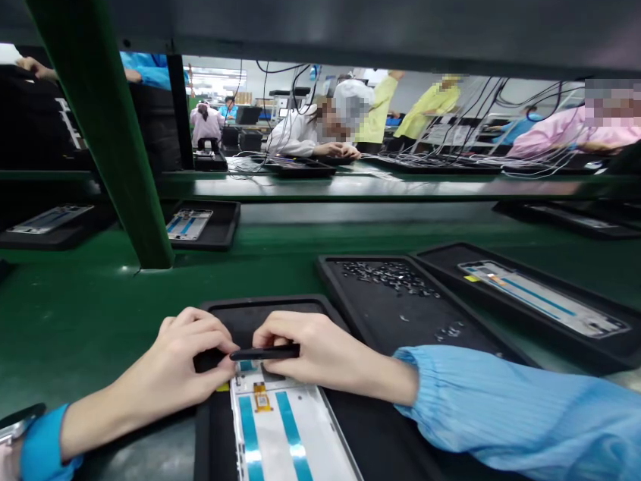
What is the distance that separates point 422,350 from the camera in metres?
0.23

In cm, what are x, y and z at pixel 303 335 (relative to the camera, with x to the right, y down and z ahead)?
(-1.4, 10.0, 19.0)

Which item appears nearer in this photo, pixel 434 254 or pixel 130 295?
pixel 130 295

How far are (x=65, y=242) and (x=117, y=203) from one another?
246 mm

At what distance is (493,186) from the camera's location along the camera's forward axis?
145.7 cm

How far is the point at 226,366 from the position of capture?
181 millimetres

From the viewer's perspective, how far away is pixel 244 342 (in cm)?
23.7

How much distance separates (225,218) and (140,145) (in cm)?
29.5

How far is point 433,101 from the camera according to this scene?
404.9 centimetres

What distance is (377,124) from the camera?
335.2cm

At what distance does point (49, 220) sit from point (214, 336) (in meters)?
0.52

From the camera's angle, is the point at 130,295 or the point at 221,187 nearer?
the point at 130,295

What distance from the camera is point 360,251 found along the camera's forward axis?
454 mm

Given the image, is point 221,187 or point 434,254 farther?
point 221,187

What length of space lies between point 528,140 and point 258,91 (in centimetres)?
509.5

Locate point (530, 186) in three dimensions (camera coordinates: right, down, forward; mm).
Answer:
(990, -351, 1581)

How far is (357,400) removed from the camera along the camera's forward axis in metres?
0.21

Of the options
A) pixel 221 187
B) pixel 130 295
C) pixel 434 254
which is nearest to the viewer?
pixel 130 295

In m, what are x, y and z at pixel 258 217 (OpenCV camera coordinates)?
(-0.159, -0.080, 0.594)

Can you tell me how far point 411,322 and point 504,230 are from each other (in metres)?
0.52

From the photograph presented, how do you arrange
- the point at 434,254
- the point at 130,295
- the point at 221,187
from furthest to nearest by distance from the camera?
the point at 221,187
the point at 434,254
the point at 130,295

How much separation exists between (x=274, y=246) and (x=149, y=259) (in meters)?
0.22

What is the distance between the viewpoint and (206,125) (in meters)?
3.21
